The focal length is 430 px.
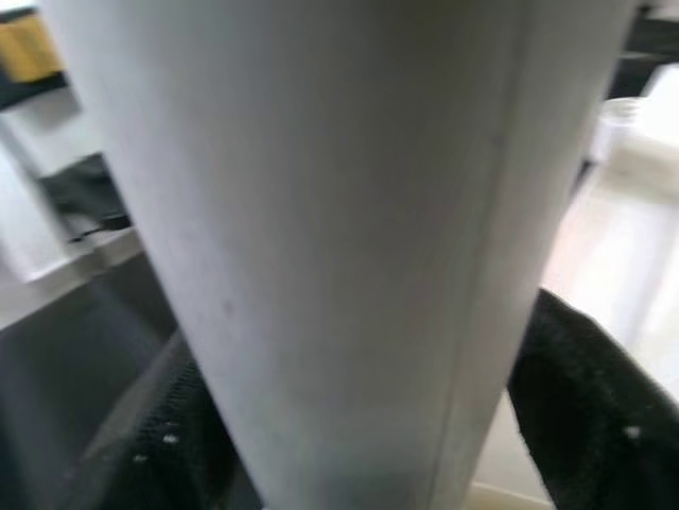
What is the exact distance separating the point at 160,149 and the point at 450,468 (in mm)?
61

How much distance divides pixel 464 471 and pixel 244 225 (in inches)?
2.14

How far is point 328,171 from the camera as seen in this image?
4.7cm

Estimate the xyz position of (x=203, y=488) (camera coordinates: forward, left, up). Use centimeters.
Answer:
(6.2, 2.0, -3.4)

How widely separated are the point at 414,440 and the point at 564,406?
0.084 feet

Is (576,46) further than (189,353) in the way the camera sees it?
No

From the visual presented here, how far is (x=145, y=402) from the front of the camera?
0.060 metres

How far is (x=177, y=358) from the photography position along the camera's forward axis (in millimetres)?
66

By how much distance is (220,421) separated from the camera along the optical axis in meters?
0.065

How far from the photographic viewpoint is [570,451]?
2.55 inches

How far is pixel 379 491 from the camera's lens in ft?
0.205

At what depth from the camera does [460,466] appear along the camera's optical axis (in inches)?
2.70

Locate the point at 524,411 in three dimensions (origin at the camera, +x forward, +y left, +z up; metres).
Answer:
(0.074, -0.032, -0.027)

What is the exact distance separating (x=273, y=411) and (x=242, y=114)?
0.124ft

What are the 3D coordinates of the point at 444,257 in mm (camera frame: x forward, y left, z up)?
(51, -12, -1)

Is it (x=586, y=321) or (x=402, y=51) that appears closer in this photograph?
(x=402, y=51)

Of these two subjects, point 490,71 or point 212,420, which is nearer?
point 490,71

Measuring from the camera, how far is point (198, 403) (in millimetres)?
62

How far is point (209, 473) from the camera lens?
0.208 ft

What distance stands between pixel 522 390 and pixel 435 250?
40mm
